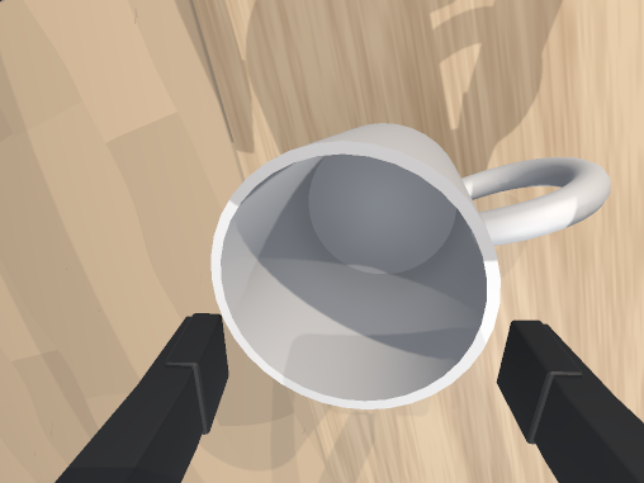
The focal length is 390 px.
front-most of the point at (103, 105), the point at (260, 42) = the point at (260, 42)
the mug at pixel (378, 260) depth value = 19.6 centimeters
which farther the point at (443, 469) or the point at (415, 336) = the point at (443, 469)
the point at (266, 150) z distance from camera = 19.5 centimeters
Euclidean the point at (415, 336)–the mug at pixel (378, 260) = 6.6 centimeters
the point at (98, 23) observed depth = 19.8 centimeters
